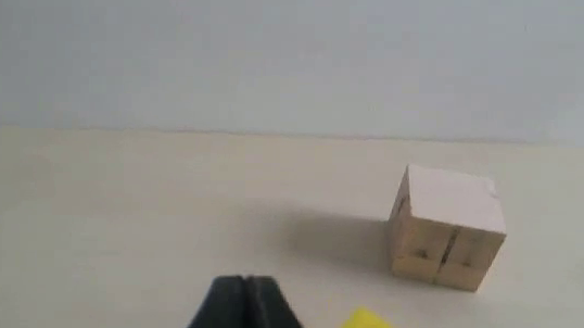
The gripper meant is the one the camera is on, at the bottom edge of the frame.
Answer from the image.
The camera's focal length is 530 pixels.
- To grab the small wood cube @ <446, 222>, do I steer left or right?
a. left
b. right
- b
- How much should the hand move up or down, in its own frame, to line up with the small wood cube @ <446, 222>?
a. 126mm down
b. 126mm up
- a
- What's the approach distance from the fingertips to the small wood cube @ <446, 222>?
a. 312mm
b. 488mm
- a
